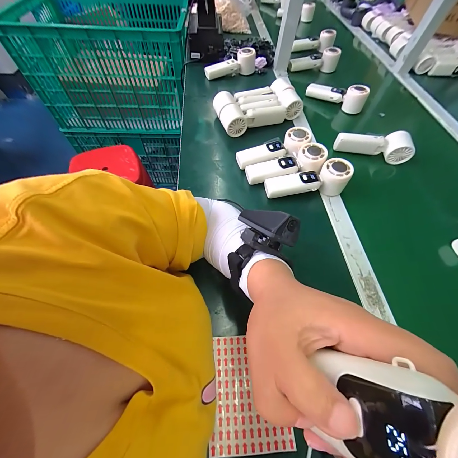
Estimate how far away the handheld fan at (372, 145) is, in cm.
49.8
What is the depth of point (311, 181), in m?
0.405
